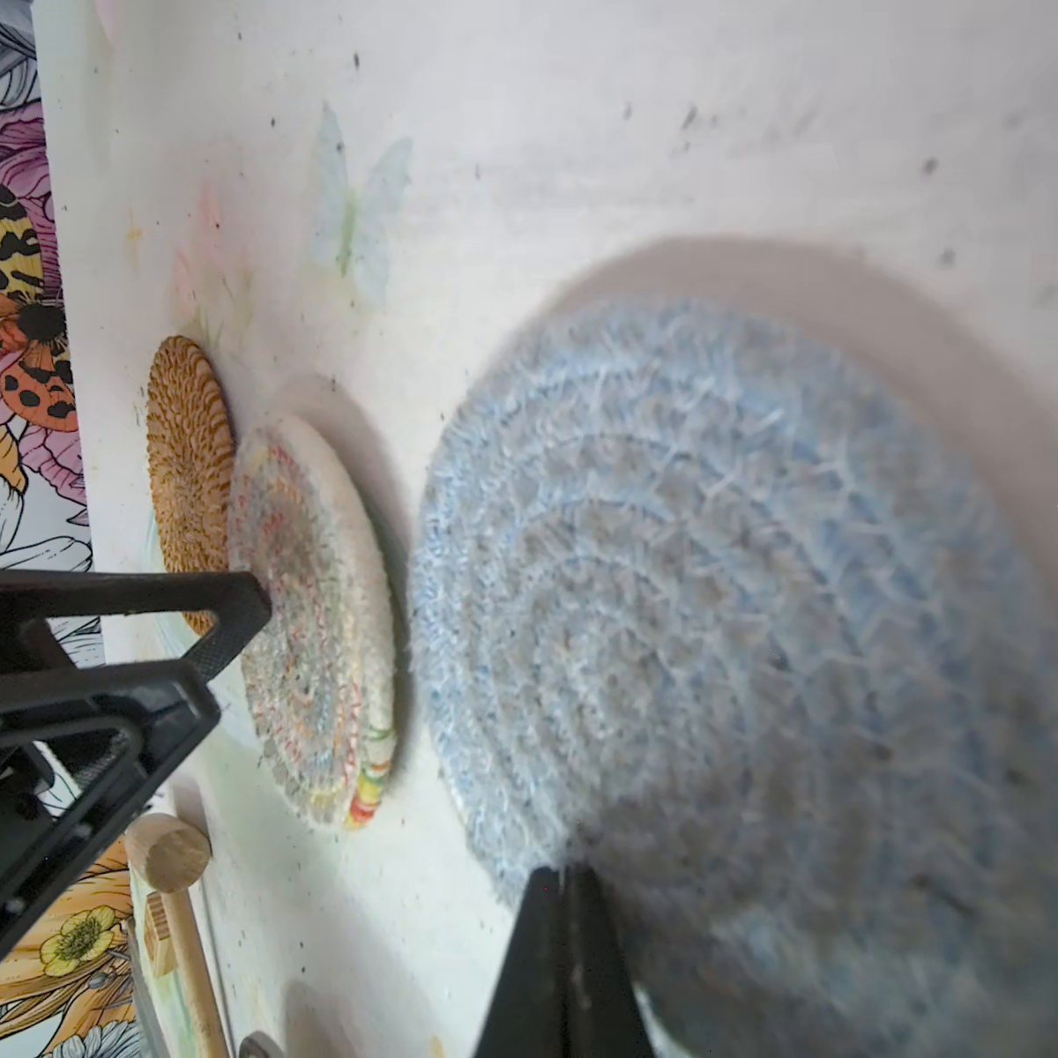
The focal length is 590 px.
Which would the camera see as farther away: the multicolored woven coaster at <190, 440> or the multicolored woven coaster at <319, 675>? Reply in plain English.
I think the multicolored woven coaster at <190, 440>.
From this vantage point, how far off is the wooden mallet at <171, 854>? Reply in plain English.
Looks like 28.4 centimetres.
